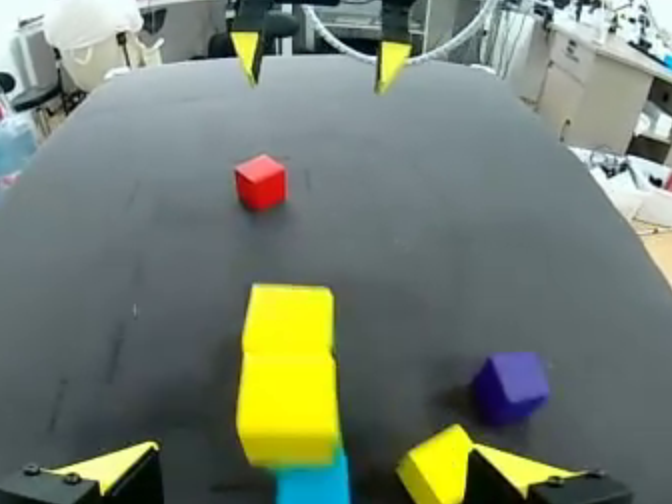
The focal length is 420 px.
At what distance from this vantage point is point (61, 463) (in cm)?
17.4

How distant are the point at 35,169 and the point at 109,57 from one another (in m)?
1.615

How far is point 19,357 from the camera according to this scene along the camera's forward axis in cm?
22.0

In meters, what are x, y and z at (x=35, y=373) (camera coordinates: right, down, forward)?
(-0.195, 0.074, 0.213)

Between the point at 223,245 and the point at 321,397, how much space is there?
0.206 m

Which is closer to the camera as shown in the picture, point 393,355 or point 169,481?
point 169,481

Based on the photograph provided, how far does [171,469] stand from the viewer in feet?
0.602

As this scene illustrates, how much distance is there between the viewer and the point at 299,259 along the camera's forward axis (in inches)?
11.94

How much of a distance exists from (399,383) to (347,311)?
61 millimetres

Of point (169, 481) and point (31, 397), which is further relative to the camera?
point (31, 397)

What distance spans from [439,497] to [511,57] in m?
2.662

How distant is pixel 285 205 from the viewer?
1.150ft

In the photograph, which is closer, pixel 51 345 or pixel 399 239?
pixel 51 345

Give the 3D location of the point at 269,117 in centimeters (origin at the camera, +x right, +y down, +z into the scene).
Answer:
(-7.7, -16.2, 47.9)

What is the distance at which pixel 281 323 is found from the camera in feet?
0.487

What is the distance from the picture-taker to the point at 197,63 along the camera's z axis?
25.86 inches

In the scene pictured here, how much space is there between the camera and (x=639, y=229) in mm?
1724

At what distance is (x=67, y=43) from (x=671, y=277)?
2948 millimetres

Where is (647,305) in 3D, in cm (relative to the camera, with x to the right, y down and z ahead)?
(27.2, 3.7, 29.2)

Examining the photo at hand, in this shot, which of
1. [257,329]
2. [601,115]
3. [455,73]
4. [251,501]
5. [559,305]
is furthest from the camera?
[601,115]

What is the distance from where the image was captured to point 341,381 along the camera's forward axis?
0.232 m

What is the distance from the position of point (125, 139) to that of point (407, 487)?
0.462 metres

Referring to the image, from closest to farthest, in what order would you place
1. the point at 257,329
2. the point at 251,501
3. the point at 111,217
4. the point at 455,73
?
the point at 257,329
the point at 251,501
the point at 111,217
the point at 455,73
